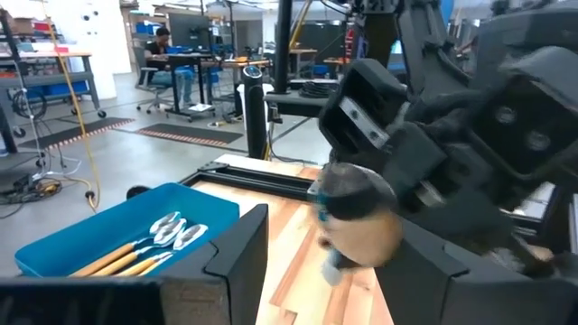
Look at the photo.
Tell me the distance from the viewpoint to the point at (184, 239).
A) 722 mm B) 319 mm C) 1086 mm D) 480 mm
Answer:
D
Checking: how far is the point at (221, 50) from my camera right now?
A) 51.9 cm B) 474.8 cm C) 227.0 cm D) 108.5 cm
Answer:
B
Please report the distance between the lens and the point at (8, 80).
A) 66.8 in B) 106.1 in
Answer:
B
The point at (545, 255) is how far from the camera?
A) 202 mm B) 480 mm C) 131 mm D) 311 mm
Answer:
B
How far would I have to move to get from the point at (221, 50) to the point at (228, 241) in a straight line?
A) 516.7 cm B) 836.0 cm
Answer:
A
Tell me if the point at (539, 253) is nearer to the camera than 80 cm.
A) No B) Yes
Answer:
B
